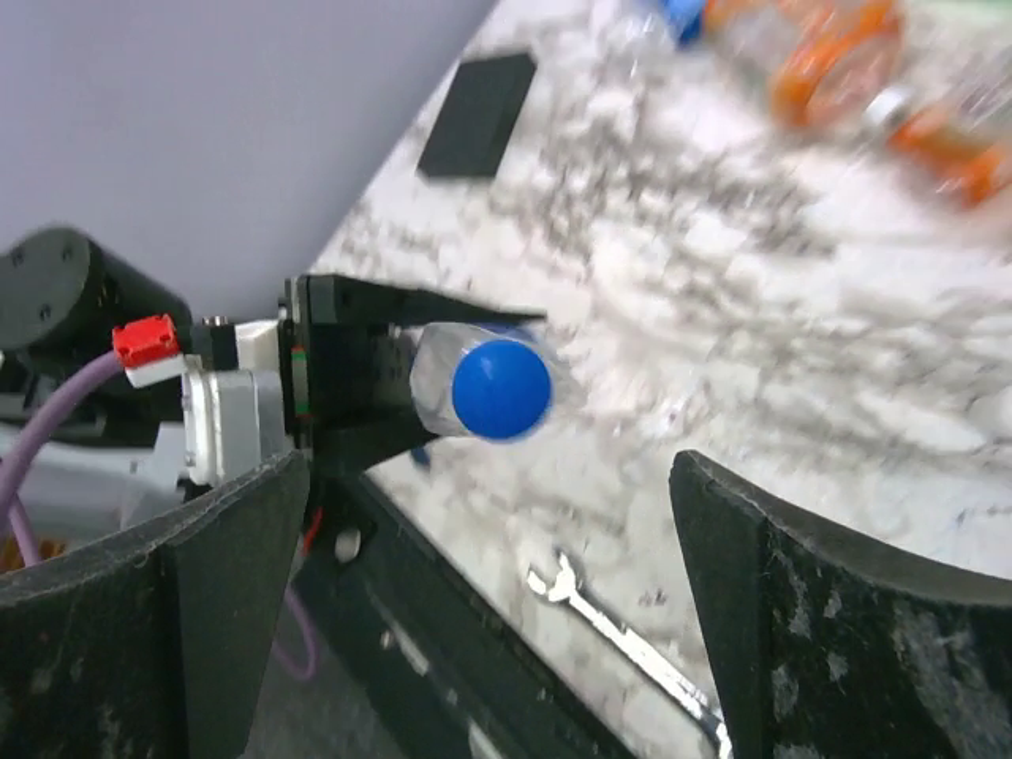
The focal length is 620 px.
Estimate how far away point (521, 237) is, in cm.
63.1
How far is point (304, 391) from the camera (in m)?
0.26
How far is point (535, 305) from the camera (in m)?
0.59
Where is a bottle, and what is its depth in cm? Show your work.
Location: (816, 56)
Edge pixels: (732, 64), (897, 64)
Size in pixels = 897 − 732 = 165 px
Real size ≈ 12.0 cm
Distance from the camera = focal length × real size ÷ size in pixels = 620 × 12.0 ÷ 165 = 45.1 cm
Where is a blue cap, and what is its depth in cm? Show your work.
Location: (500, 391)
Edge pixels: (458, 418), (543, 362)
Size in pixels = √((543 − 458)² + (418 − 362)²) = 102 px
Real size ≈ 3.0 cm
Distance from the camera = focal length × real size ÷ size in pixels = 620 × 3.0 ÷ 102 = 18.2 cm
